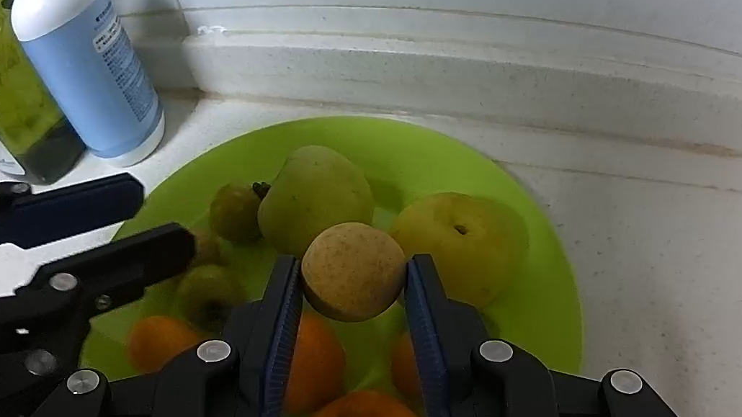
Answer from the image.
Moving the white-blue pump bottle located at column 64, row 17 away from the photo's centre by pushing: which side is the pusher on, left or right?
right
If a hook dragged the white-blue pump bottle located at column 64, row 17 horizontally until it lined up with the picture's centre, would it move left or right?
right
